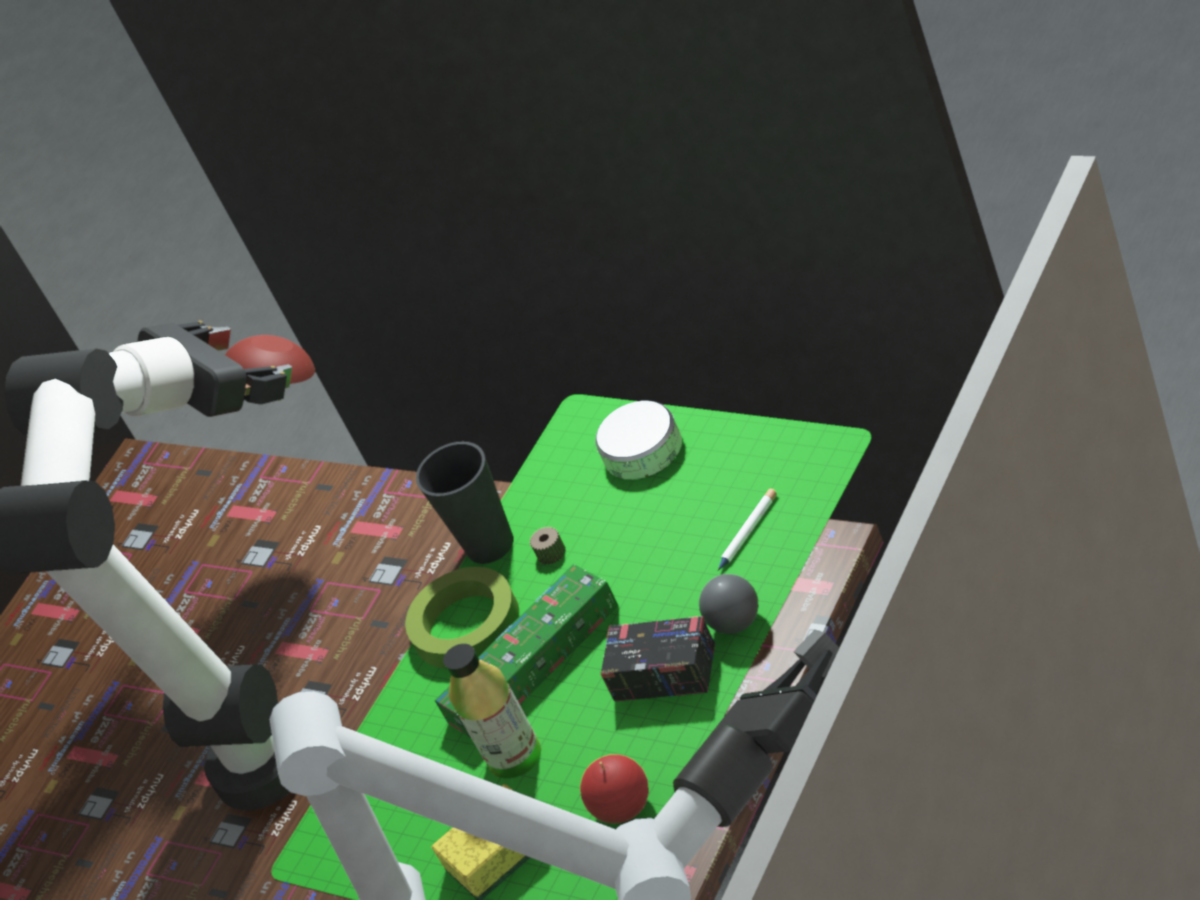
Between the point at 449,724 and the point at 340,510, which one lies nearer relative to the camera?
the point at 449,724

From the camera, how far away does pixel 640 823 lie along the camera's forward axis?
2.112 m

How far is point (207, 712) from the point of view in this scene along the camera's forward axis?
248.7 cm

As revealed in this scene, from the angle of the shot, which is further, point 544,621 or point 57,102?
point 57,102

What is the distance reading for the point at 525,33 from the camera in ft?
8.977

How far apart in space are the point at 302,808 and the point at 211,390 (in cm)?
40.9

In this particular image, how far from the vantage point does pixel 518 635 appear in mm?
2561

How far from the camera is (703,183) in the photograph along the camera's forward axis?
2793 millimetres

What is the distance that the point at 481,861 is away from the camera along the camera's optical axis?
2.376 meters

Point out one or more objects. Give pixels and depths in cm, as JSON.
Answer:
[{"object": "box", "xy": [658, 659], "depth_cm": 247.1}]

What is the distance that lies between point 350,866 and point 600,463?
0.657 metres

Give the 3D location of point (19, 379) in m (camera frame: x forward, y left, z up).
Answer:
(2.475, 0.539, 0.065)

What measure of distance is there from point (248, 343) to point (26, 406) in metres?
0.267

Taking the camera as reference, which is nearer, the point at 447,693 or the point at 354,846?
the point at 354,846

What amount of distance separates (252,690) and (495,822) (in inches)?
18.74

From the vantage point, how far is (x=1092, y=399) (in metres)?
2.140

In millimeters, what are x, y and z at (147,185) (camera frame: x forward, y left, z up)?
(5179, 878, 513)

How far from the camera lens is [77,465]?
2.343m
